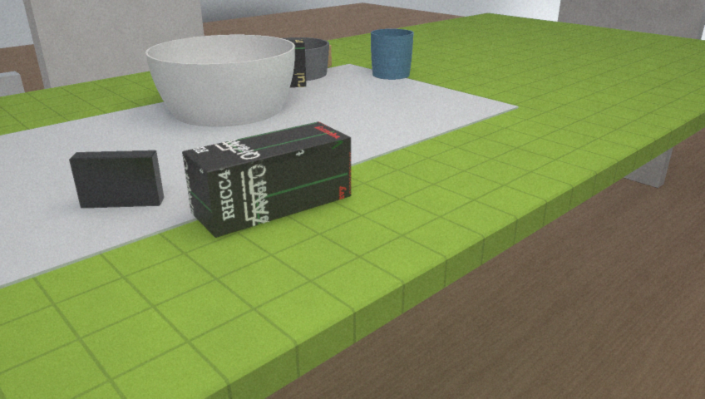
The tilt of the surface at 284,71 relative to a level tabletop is 81°.
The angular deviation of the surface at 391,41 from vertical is 0°.
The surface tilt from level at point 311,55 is 85°.
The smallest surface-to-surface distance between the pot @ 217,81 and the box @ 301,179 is 15.9 cm.
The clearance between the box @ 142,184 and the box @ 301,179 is 3.2 cm.
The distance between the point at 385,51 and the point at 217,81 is 29.8 cm.
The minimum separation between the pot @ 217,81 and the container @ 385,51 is 15.7 cm.
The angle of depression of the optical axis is 26°.
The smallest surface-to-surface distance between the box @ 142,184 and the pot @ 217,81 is 16.8 cm.
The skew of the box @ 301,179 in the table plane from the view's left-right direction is 35°.
